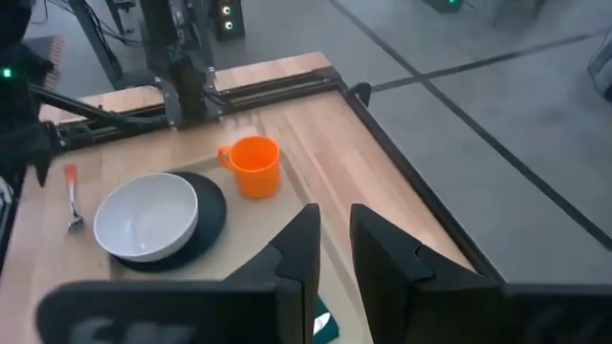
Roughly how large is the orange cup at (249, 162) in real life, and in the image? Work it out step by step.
Actual size ≈ 11.0 cm
Opposite edges: (249, 137), (249, 197)
Size in pixels = 197 - 137 = 60 px
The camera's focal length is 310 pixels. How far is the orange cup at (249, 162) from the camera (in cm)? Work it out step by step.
Distance = focal length * actual size / size in pixels = 310 * 11.0 / 60 = 56.8 cm
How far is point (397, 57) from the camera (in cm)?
268.9
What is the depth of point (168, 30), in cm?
57.2
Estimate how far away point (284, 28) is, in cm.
300.0
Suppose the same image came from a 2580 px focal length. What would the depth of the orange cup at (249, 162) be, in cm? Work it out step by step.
Distance = focal length * actual size / size in pixels = 2580 * 11.0 / 60 = 473.0 cm
